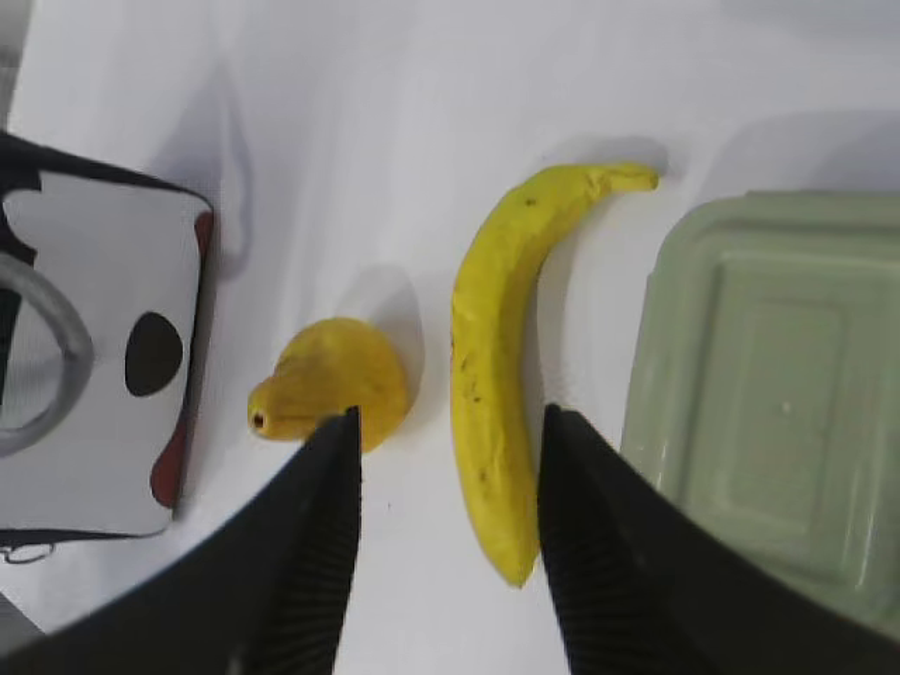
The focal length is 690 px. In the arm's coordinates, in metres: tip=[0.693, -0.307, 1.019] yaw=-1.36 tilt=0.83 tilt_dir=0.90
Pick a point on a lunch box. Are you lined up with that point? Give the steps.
Lunch box: pixel (767, 459)
Where the gripper would land if it went straight down: (677, 444)
Error right in the image: about 0.029 m
Error up in the image: about -0.005 m
Image right, in the arm's axes = (cos(yaw), sin(yaw)) = (cos(-1.36), sin(-1.36)) = (0.209, -0.978)
Image up, in the arm's axes = (-sin(yaw), cos(yaw)) = (0.978, 0.209)
Move = error right * image right + error up * image up = 0.029 * (0.209, -0.978) + (-0.005) * (0.978, 0.209) = (0.001, -0.029) m
Target = tip + move = (0.693, -0.307) + (0.001, -0.029) = (0.694, -0.336) m
Distance to move = sqrt(0.001^2 + (-0.029)^2) = 0.029 m
Lined up (within 0.02 m)? 0.029 >= 0.02, so no
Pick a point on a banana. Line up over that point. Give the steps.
Banana: pixel (504, 373)
Where the gripper would land if it went straight down: (677, 444)
Error right in the image: about -0.086 m
Error up in the image: about 0.032 m
Image right, in the arm's axes = (cos(yaw), sin(yaw)) = (cos(-1.36), sin(-1.36)) = (0.209, -0.978)
Image up, in the arm's axes = (-sin(yaw), cos(yaw)) = (0.978, 0.209)
Move = error right * image right + error up * image up = -0.086 * (0.209, -0.978) + 0.032 * (0.978, 0.209) = (0.013, 0.091) m
Target = tip + move = (0.693, -0.307) + (0.013, 0.091) = (0.706, -0.216) m
Distance to move = sqrt(0.013^2 + 0.091^2) = 0.092 m
Lined up already (within 0.02 m)? 0.092 >= 0.02, so no
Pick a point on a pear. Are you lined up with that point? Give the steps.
Pear: pixel (332, 384)
Where the gripper would land if it went straight down: (677, 444)
Error right in the image: about -0.170 m
Error up in the image: about 0.028 m
Image right, in the arm's axes = (cos(yaw), sin(yaw)) = (cos(-1.36), sin(-1.36)) = (0.209, -0.978)
Image up, in the arm's axes = (-sin(yaw), cos(yaw)) = (0.978, 0.209)
Move = error right * image right + error up * image up = -0.170 * (0.209, -0.978) + 0.028 * (0.978, 0.209) = (-0.008, 0.172) m
Target = tip + move = (0.693, -0.307) + (-0.008, 0.172) = (0.685, -0.135) m
Distance to move = sqrt((-0.008)^2 + 0.172^2) = 0.172 m
Lined up (within 0.02 m)? 0.172 >= 0.02, so no
